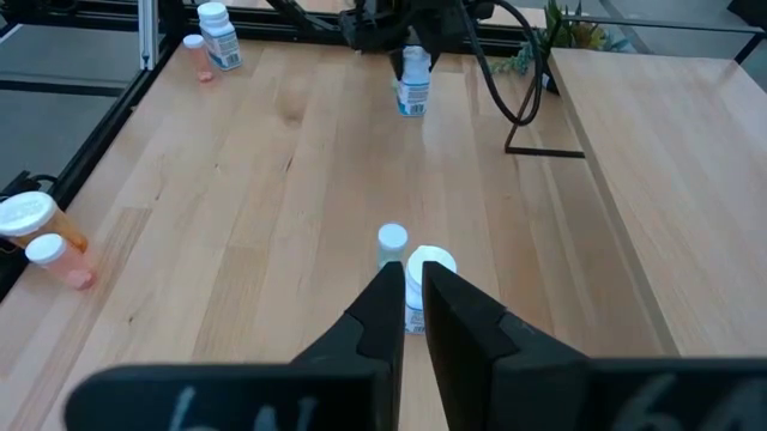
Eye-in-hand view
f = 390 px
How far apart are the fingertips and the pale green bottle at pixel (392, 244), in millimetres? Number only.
235
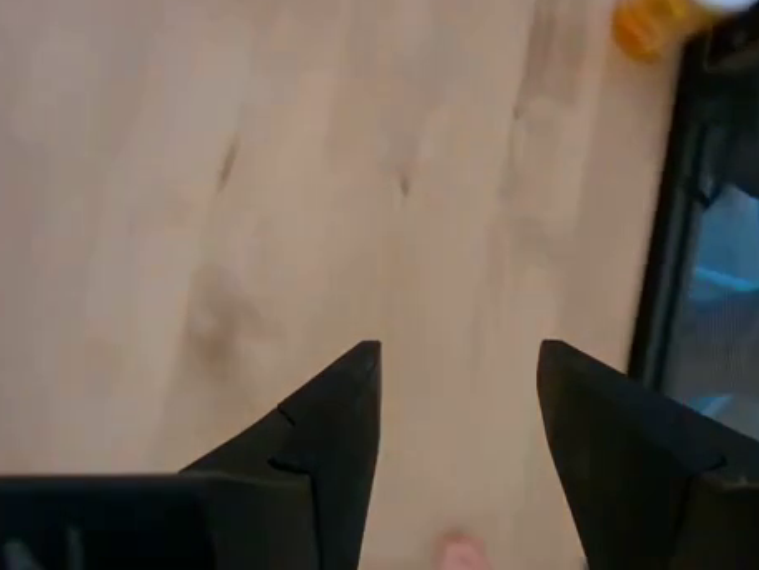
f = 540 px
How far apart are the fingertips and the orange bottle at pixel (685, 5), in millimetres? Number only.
244
